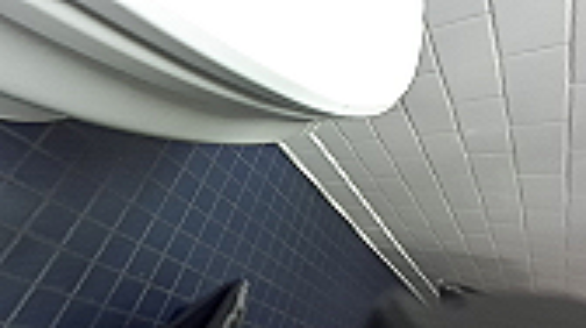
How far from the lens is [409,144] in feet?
2.156

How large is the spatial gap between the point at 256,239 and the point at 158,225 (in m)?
0.254

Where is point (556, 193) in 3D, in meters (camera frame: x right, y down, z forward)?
(0.545, 0.044, 0.628)

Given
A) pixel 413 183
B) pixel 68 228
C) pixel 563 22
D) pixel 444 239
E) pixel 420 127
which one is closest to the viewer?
pixel 563 22

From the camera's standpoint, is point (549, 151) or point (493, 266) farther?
point (493, 266)

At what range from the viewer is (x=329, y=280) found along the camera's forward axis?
3.283 feet

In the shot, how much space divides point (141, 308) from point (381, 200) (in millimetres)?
665

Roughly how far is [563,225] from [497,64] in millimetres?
527

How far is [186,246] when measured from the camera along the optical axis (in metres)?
0.608

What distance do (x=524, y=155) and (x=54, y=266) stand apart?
0.800 meters

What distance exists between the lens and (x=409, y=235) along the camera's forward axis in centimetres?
105.9

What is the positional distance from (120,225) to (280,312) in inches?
18.79

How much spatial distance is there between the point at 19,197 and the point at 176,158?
0.243 metres

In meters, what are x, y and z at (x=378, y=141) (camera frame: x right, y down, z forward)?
(0.196, -0.067, 0.683)

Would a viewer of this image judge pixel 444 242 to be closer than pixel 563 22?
No

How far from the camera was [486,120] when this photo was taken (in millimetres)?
532

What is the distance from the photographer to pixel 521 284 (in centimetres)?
112.0

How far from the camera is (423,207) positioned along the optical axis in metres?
0.861

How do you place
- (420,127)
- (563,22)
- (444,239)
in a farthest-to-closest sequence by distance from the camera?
(444,239) > (420,127) > (563,22)

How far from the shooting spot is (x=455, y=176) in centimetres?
69.9

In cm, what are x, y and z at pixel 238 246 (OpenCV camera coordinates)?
(-11.3, 16.9, 70.9)

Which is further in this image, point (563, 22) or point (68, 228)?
point (68, 228)

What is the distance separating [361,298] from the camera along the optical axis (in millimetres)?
1172
